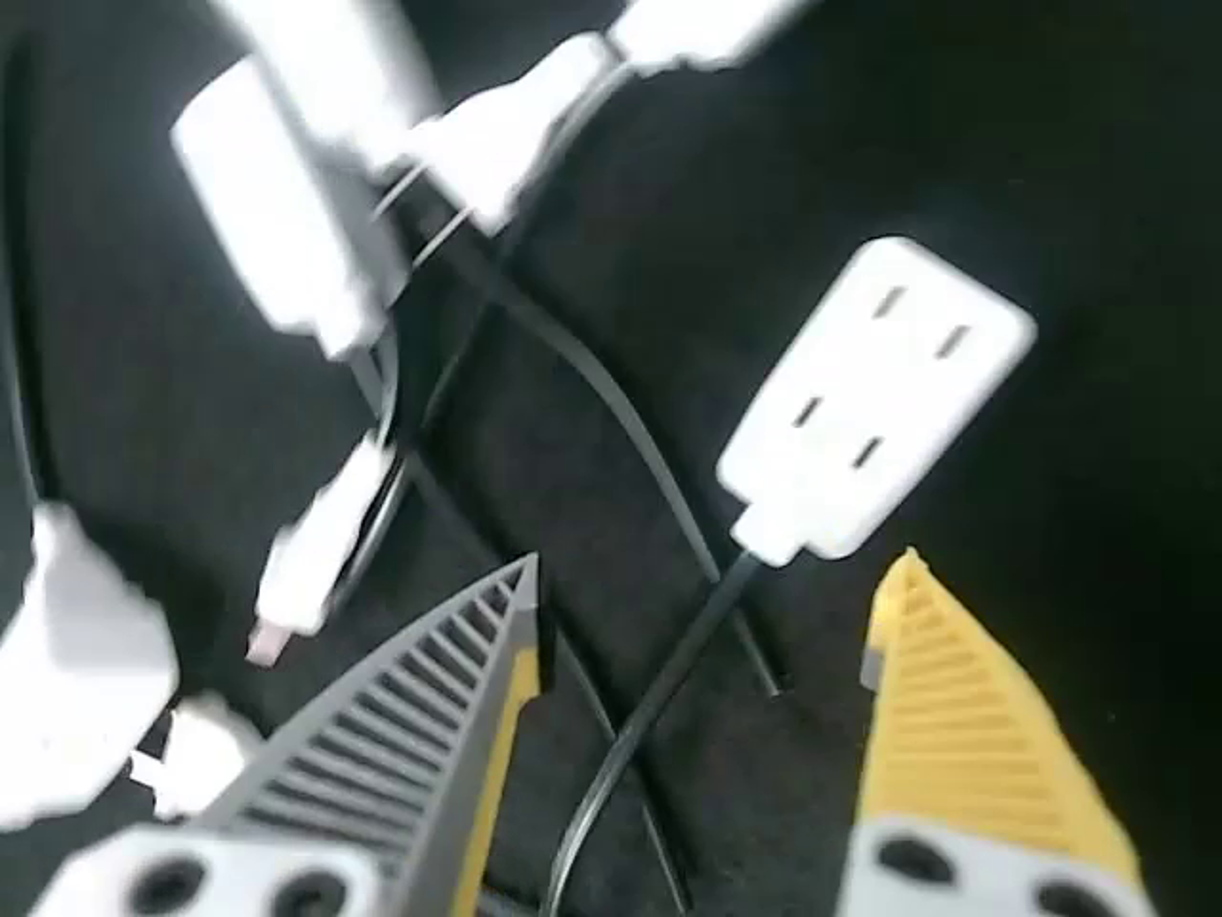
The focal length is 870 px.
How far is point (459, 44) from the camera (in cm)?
19.9
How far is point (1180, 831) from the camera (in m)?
0.149
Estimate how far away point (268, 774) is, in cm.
8.6
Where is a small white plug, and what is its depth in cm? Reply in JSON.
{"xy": [308, 554], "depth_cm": 19.0}
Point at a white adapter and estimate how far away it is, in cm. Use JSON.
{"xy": [905, 344], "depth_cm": 14.8}
